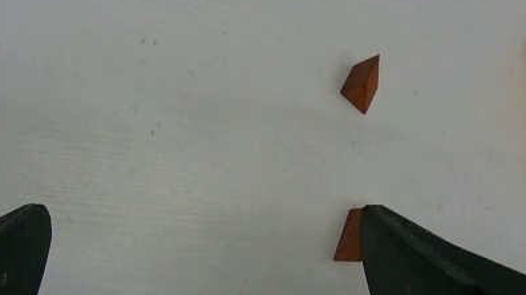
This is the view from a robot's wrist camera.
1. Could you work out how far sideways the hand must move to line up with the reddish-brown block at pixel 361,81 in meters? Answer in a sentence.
That's 0.115m to the right.
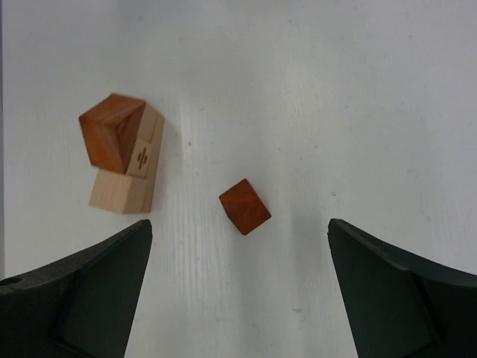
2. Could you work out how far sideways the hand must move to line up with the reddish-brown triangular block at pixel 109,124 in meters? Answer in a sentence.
That's 0.089m to the left.
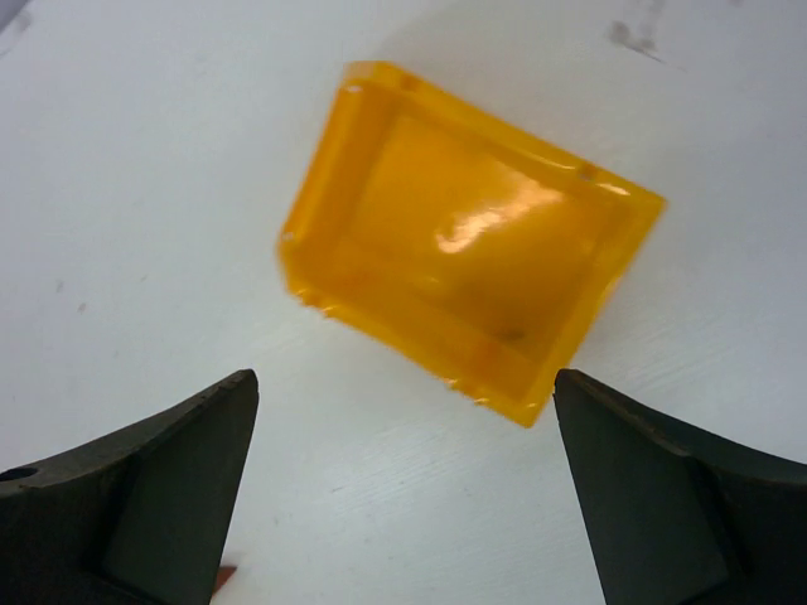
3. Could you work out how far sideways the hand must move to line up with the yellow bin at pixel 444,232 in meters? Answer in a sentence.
That's 0.020m to the right.
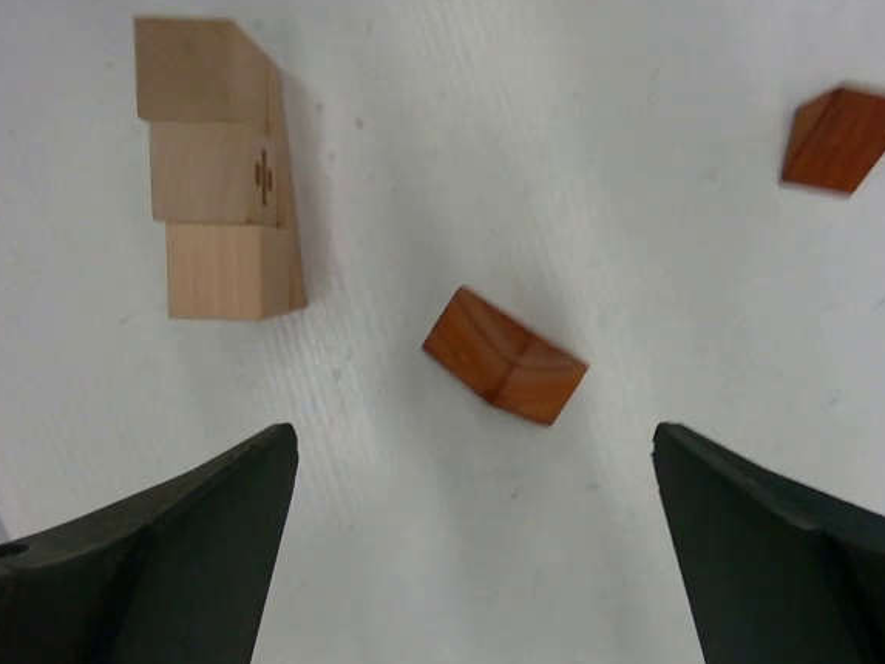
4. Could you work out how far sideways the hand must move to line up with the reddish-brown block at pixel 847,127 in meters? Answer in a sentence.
That's 0.129m to the right.
